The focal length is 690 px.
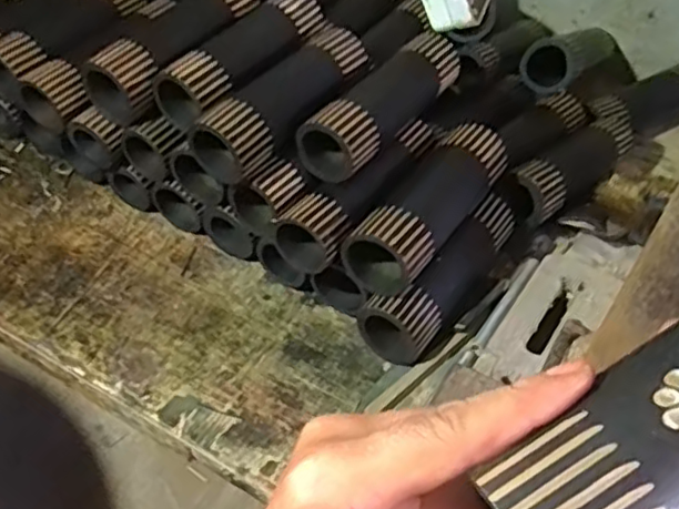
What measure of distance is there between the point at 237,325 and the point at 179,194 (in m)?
0.130

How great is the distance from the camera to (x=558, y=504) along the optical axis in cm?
18.8

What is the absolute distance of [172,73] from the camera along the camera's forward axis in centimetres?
55.7

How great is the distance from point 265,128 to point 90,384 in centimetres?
23.9

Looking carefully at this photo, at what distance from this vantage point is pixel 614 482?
18.8 cm

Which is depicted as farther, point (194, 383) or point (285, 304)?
point (285, 304)

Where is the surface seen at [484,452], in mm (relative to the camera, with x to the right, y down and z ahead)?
(43, 59, 202)

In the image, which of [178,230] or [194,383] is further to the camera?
[178,230]

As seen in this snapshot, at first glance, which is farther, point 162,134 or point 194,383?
point 162,134

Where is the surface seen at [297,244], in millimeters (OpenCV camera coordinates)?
(-34, -7, 557)

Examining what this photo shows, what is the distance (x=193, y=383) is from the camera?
52.6 cm

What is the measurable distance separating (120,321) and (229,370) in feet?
0.340

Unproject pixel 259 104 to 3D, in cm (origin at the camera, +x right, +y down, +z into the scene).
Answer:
(-6.2, -11.4, 53.8)

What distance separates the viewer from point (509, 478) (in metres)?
0.197

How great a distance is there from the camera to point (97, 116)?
1.933ft

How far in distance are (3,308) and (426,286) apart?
1.137ft

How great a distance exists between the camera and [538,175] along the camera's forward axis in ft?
2.045

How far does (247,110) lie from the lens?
20.93 inches

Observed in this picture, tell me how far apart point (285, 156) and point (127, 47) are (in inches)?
6.12

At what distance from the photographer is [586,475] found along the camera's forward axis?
190 mm

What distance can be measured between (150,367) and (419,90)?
319mm
